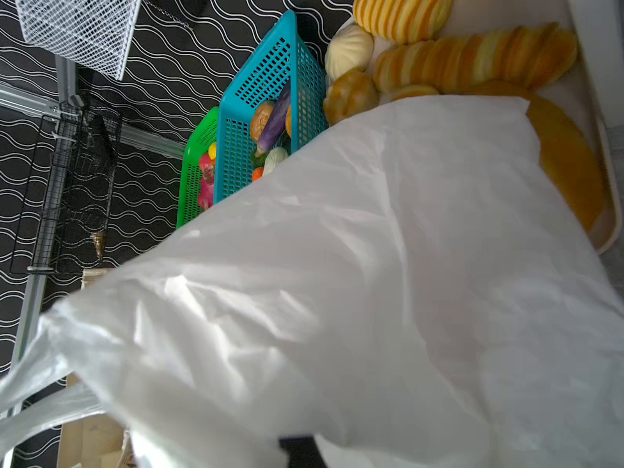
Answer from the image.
Order the spot at pixel x=43, y=106 and the spot at pixel x=583, y=174 by distance to the camera: which is closest? spot at pixel x=583, y=174
Roughly how far is the spot at pixel x=583, y=174 from the spot at pixel x=175, y=78 in the actual scene? Use metres. Just the number. 0.642
Say whether the spot at pixel x=363, y=43 sits closer to the lens than the spot at pixel x=56, y=265 does. Return a boolean. true
How far is the spot at pixel x=175, y=78 beyond the spot at pixel x=140, y=37 as seen from the camera? Use metres. Just the number. 0.094
